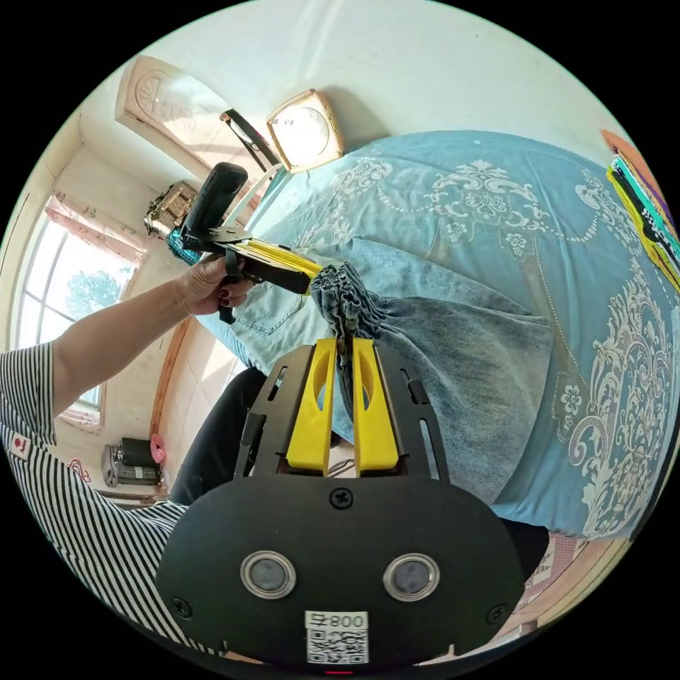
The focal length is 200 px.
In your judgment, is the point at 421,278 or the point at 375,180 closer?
the point at 421,278

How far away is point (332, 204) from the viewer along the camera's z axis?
1.968 ft

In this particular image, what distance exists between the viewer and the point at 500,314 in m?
0.243

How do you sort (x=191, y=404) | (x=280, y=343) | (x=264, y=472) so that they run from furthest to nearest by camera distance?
1. (x=191, y=404)
2. (x=280, y=343)
3. (x=264, y=472)

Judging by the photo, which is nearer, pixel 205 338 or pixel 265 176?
pixel 265 176

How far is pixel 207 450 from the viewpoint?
13.26 inches

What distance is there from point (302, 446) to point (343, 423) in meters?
0.270

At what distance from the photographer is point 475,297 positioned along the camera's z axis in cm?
27.4

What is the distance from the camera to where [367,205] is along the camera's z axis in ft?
1.678

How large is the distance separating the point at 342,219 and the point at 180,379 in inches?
122.64

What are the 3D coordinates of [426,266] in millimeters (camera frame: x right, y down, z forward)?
(154, -144, 329)

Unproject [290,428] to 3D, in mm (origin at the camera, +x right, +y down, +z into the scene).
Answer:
(-19, 31, 69)

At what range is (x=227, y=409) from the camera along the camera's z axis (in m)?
0.411

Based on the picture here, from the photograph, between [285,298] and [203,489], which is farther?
[285,298]

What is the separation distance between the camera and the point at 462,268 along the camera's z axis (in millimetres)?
318

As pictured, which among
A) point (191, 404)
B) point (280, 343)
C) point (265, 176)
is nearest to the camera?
point (280, 343)

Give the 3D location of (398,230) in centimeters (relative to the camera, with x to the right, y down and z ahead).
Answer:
(13.7, -27.8, 42.5)

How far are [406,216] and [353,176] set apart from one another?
0.405 m

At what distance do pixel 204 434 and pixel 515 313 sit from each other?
65.1 centimetres

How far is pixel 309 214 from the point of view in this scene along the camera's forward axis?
64.9 cm

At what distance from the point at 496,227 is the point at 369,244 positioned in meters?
0.290

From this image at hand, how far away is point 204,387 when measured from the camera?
183.7cm

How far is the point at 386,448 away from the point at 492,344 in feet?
0.883
